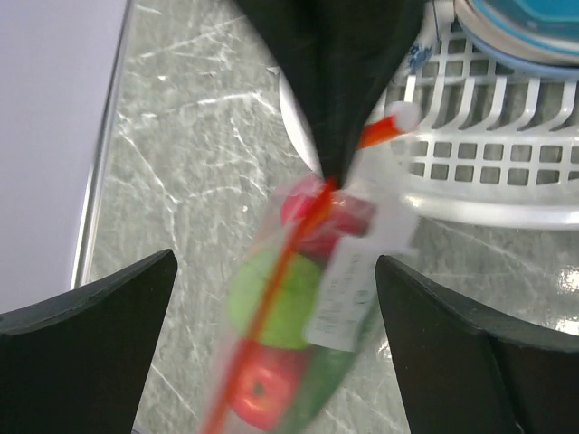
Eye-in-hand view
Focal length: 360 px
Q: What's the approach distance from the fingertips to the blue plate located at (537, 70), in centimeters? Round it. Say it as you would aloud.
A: seventeen centimetres
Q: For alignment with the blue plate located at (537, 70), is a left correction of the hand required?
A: no
